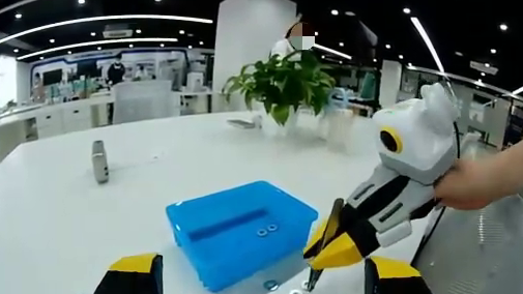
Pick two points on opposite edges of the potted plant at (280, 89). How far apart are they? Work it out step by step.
True size ≈ 31.6 cm
Edge pixels: (245, 102), (327, 74)
Size in the image = √((327 - 245)² + (102 - 74)²) = 87 px
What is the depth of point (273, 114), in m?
0.73
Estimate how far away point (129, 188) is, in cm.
38.3
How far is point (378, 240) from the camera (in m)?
0.16
